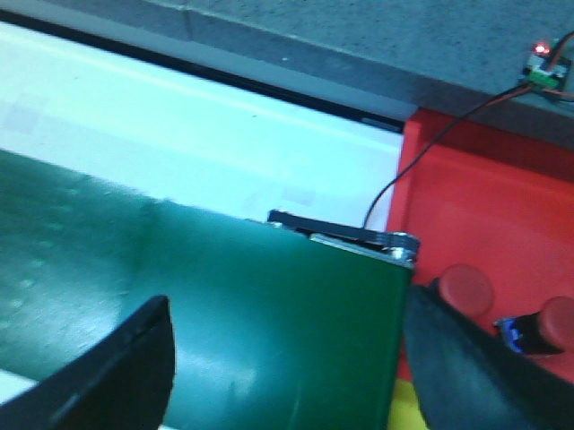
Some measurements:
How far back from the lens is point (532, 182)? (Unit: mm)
433 millimeters

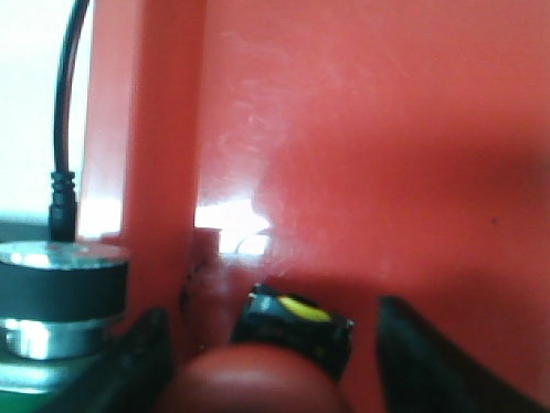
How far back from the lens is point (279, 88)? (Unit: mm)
169 millimeters

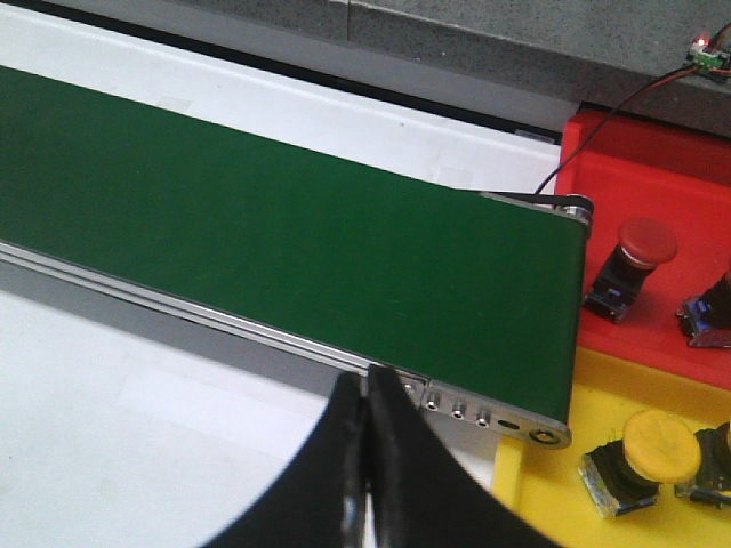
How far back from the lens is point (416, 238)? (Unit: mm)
369 millimeters

